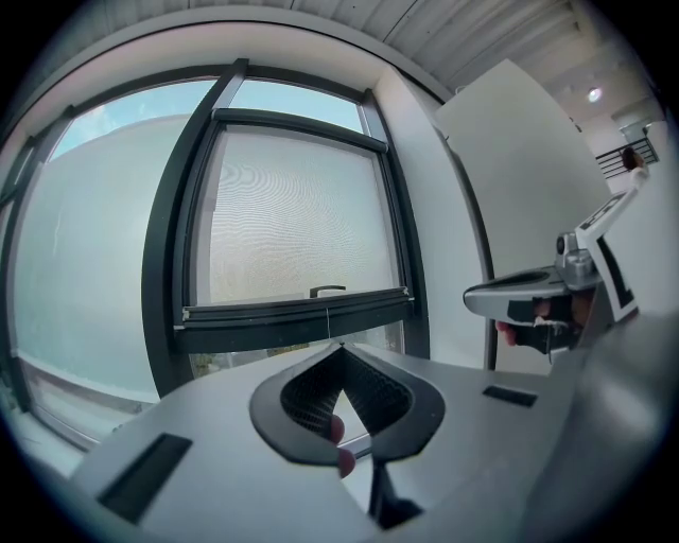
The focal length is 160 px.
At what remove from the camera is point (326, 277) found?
1.950 ft

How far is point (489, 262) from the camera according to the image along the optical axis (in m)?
0.412

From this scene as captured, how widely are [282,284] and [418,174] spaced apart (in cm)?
75.3

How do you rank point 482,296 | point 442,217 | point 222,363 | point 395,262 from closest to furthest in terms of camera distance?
point 482,296 → point 222,363 → point 442,217 → point 395,262

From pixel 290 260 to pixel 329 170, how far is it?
46.7cm

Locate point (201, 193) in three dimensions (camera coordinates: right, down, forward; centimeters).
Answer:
(-46.4, -25.7, 40.3)

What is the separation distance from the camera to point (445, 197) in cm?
53.3

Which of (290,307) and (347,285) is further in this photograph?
(347,285)

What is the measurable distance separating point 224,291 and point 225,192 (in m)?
0.352

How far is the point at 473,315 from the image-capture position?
1.485 ft

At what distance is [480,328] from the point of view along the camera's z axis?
42.7 centimetres

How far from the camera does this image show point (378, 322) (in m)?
0.583

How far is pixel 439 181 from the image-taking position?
542 millimetres

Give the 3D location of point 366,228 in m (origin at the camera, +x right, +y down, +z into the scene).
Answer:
(0.120, -0.191, 0.709)

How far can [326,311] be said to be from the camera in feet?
1.646

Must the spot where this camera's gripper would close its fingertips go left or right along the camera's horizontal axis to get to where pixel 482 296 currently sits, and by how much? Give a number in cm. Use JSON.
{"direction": "right", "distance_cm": 11.4}

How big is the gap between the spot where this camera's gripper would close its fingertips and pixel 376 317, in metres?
0.503

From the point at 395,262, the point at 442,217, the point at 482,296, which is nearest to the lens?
the point at 482,296

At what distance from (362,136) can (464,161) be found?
0.492 meters

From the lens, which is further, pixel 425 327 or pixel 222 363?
pixel 425 327

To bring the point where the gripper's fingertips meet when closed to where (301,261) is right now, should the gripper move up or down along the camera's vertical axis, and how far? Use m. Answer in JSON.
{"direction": "up", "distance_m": 0.086}

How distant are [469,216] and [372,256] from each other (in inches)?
16.18

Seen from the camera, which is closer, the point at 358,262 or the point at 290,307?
the point at 290,307

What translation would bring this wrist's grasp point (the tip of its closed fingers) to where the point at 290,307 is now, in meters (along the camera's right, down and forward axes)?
(-0.159, 0.057, 0.354)

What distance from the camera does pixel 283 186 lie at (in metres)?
0.572

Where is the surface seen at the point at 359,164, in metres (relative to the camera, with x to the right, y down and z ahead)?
(0.100, -0.562, 0.757)

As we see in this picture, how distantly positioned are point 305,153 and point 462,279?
2.763 feet
